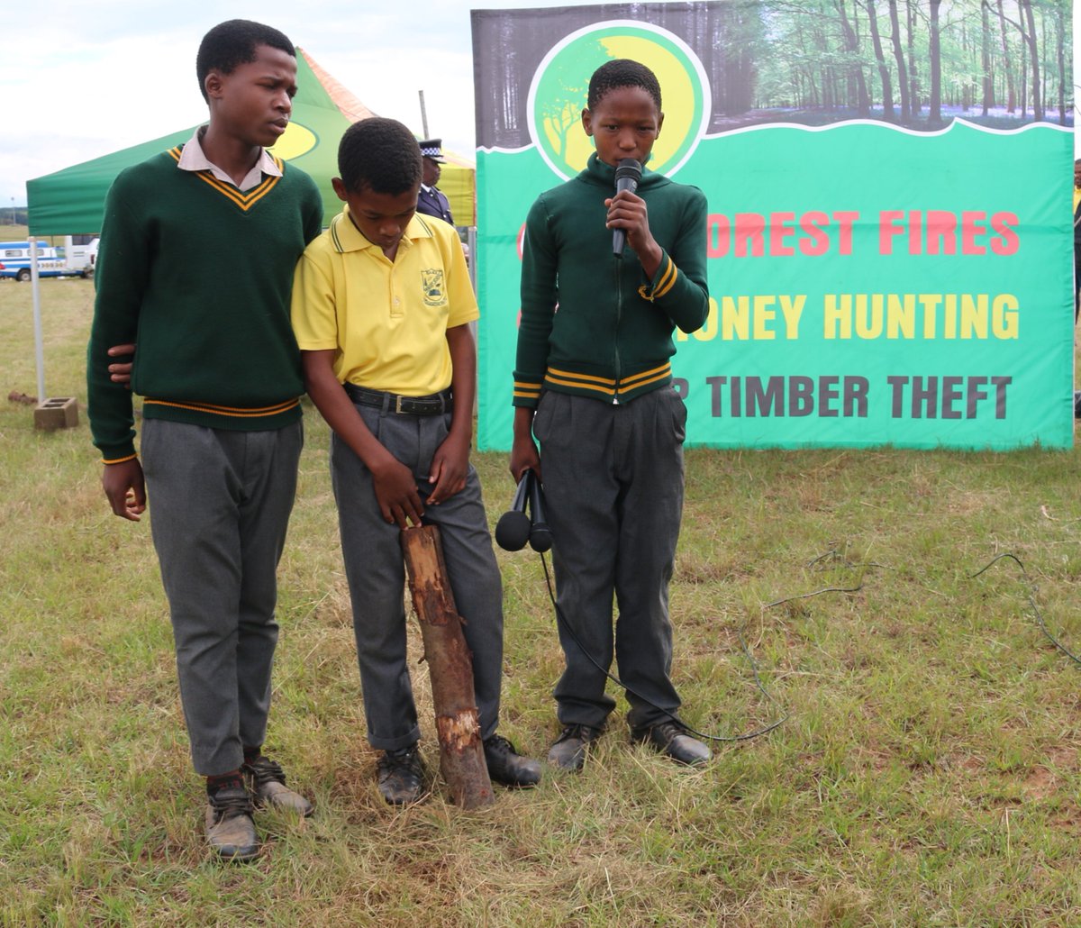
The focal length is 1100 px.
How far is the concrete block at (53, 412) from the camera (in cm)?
891.4
